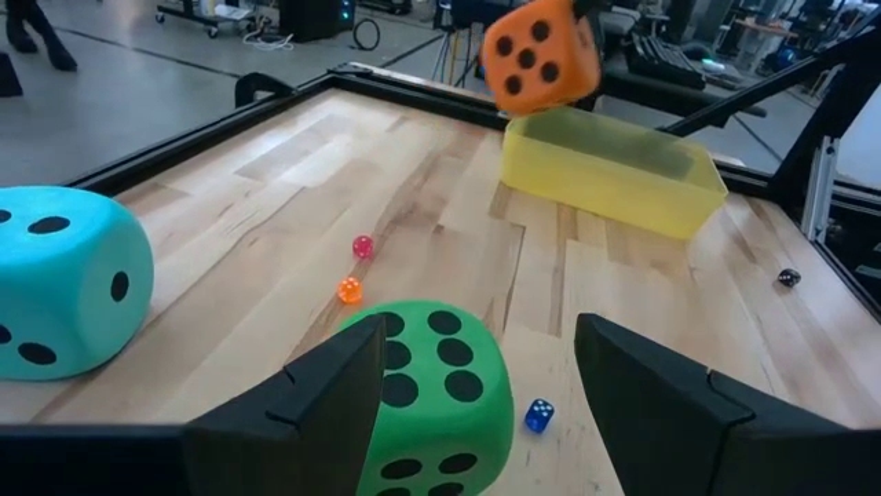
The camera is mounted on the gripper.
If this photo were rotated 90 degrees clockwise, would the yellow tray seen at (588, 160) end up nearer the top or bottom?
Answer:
bottom
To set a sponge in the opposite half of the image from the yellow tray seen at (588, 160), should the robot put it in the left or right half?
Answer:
left
